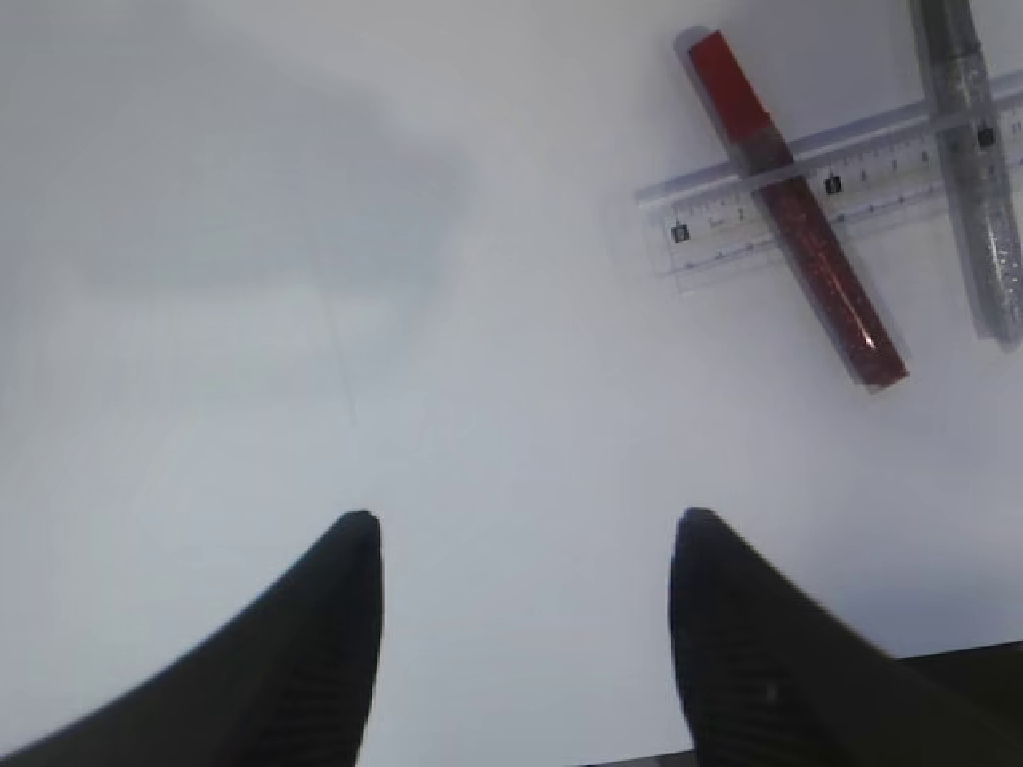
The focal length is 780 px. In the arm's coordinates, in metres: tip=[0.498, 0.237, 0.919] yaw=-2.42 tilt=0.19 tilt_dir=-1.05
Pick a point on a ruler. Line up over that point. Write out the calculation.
Ruler: at (871, 168)
Where the gripper would land: (505, 370)
Error right in the picture ≈ 0.117 m
Error up in the picture ≈ 0.068 m
Picture right, in the arm's axes = (cos(yaw), sin(yaw)) = (cos(-2.42), sin(-2.42)) = (-0.751, -0.661)
Picture up, in the arm's axes = (-sin(yaw), cos(yaw)) = (0.661, -0.751)
Move = error right × picture right + error up × picture up = 0.117 × (-0.751, -0.661) + 0.068 × (0.661, -0.751) = (-0.043, -0.128) m
New position = tip + move = (0.498, 0.237) + (-0.043, -0.128) = (0.455, 0.109) m
Distance to move = √((-0.043)² + (-0.128)²) = 0.135 m
Lined up before the move (within 0.02 m)? 0.135 ≥ 0.02, so no
